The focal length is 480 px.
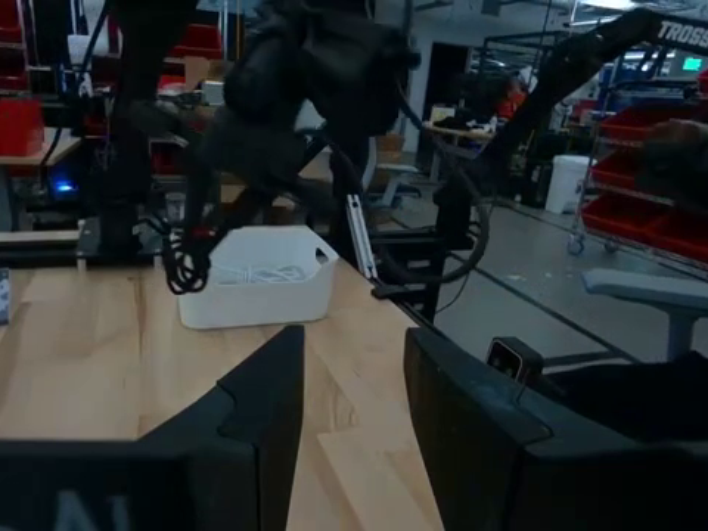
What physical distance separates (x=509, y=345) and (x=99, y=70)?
2157 mm

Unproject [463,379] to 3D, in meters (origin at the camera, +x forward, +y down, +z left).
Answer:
(0.079, 0.019, -0.018)

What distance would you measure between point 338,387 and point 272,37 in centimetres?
31.6

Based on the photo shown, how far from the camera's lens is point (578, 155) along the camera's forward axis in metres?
4.692

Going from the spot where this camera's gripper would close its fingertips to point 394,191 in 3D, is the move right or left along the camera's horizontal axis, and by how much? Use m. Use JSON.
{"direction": "right", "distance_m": 0.260}

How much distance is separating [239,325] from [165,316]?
0.303 feet

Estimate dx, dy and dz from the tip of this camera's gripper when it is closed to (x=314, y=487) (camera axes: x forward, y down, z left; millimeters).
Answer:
(236, 142, 31)

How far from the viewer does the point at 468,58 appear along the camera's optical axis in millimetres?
4900

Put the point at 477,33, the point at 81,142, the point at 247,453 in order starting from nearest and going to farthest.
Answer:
the point at 247,453, the point at 81,142, the point at 477,33

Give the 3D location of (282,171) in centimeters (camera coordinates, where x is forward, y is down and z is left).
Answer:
(35.6, -7.0, 5.4)

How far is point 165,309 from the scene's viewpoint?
1.915 feet

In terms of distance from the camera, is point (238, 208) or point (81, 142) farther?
point (81, 142)

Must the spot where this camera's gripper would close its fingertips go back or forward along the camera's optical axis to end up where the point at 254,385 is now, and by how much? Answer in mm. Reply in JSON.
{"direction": "back", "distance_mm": 37}

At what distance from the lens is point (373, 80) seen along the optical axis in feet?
1.100

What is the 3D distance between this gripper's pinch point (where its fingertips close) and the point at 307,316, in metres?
0.491

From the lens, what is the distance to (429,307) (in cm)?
93.6

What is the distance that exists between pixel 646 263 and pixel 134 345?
407.4cm

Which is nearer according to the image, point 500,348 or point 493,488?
point 493,488

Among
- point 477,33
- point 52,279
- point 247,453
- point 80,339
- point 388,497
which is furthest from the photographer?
point 477,33

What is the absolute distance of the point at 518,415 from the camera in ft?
0.222

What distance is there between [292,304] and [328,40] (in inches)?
12.66

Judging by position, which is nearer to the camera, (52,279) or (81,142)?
(52,279)

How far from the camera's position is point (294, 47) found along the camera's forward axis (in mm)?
355

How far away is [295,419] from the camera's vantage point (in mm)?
89

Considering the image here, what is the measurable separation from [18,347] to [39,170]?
6.125 feet

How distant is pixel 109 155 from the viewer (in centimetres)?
63.6

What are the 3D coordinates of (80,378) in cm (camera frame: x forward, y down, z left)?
(43.1, 10.7, 25.9)
